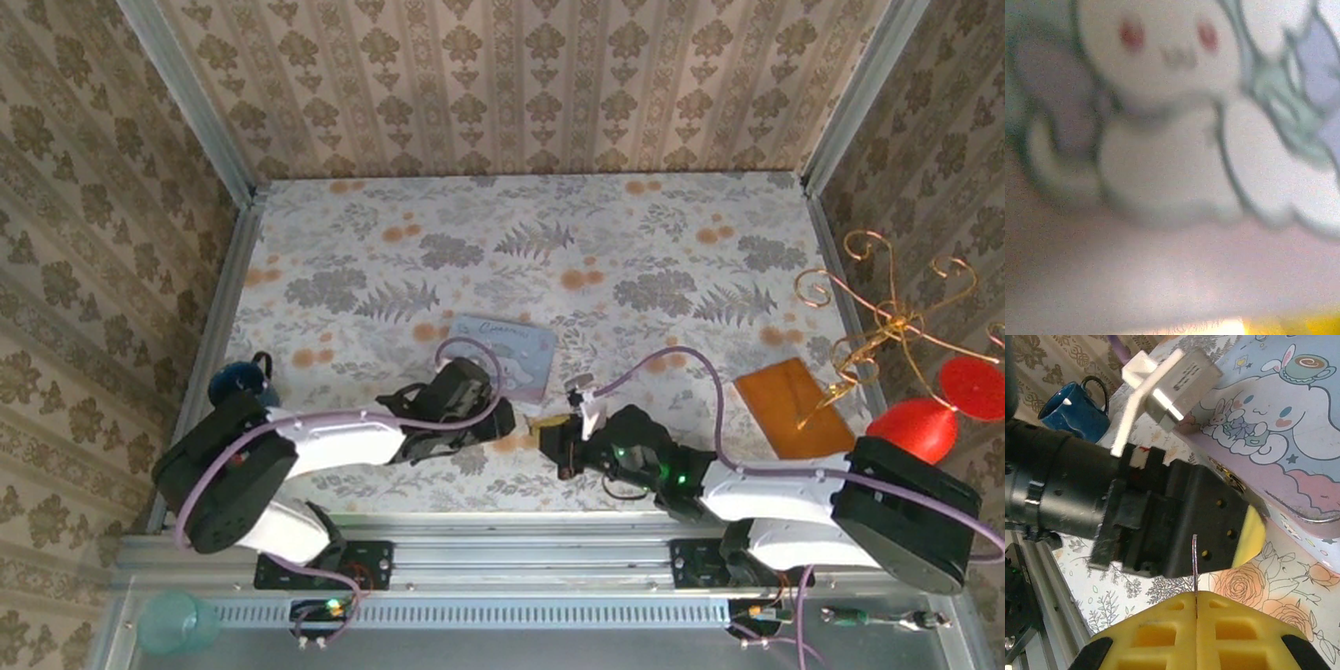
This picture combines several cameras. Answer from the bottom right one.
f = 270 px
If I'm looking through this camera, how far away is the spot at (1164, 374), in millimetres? 149
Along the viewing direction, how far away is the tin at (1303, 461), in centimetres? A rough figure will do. 12
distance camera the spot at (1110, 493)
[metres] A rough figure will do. 0.12
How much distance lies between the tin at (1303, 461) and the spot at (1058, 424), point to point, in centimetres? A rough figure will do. 42
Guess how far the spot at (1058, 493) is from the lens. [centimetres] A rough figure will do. 14
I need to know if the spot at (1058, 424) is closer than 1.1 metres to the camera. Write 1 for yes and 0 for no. 1
